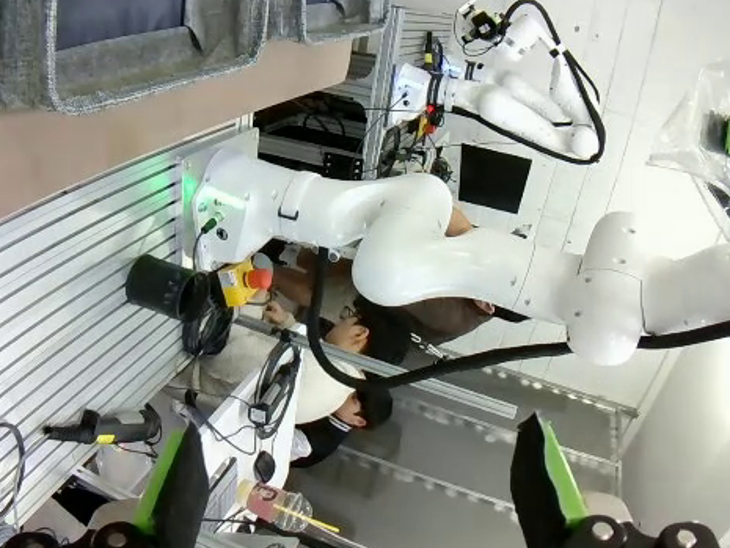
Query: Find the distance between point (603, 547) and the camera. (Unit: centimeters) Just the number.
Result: 9.2
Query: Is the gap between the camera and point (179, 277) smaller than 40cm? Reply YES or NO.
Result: NO
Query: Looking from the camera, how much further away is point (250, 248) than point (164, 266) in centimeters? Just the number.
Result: 13.6
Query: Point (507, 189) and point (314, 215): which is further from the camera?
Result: point (507, 189)
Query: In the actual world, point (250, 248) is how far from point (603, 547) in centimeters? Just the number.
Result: 89.9
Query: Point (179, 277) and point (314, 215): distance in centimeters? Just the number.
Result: 22.5
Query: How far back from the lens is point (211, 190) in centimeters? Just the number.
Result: 88.5
